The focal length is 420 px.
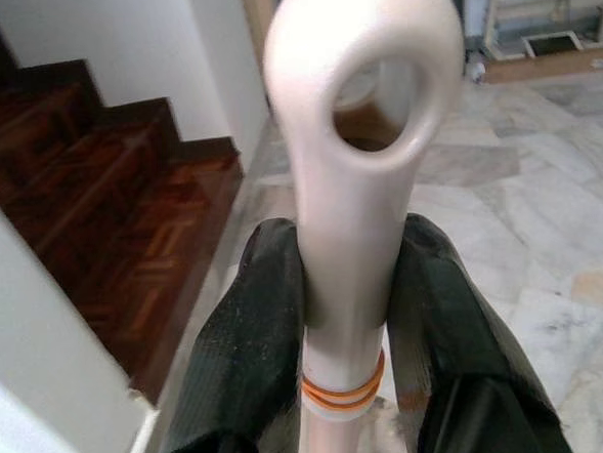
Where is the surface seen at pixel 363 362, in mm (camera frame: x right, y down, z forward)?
(15, 33, 102)

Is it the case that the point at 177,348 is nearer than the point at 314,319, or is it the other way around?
the point at 314,319

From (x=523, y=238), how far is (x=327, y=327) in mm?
1208

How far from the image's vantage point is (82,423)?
26.03 inches

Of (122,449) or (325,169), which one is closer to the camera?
(325,169)

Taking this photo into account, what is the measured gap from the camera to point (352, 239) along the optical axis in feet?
0.24

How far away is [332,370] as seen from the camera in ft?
0.34

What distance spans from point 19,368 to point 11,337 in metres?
0.04

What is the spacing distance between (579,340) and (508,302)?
6.23 inches

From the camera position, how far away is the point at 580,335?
0.88 meters

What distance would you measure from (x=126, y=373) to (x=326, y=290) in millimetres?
831

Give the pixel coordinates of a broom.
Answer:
(360, 98)

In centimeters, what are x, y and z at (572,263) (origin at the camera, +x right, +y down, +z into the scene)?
(68.4, 9.4, 103.2)

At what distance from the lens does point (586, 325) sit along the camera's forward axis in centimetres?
89.9

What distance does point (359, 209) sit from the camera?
0.07m

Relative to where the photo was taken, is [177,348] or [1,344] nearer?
[1,344]

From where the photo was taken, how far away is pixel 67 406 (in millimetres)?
633

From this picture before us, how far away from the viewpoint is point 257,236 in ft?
0.30
